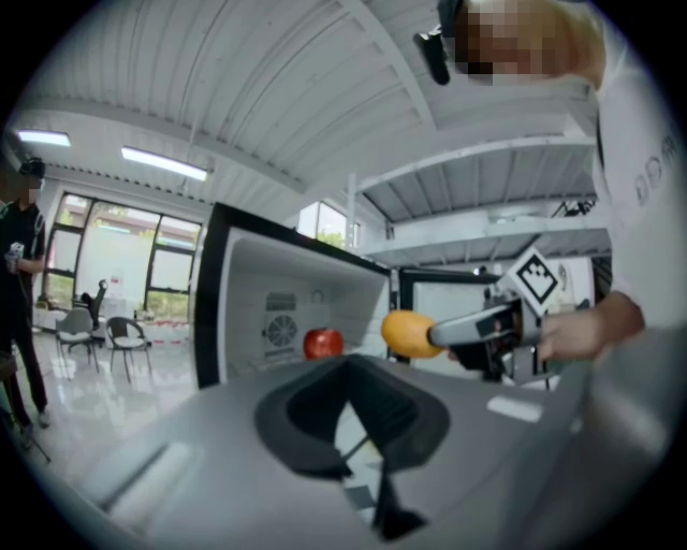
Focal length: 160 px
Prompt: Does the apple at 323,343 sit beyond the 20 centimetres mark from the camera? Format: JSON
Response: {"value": true}

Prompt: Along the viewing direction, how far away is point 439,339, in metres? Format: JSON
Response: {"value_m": 0.167}

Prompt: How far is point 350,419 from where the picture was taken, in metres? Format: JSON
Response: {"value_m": 0.359}

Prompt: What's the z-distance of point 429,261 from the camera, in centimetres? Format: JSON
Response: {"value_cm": 107.2}

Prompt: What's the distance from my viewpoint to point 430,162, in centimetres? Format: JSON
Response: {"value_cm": 67.2}

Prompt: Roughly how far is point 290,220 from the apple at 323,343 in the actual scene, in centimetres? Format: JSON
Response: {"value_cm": 436.2}

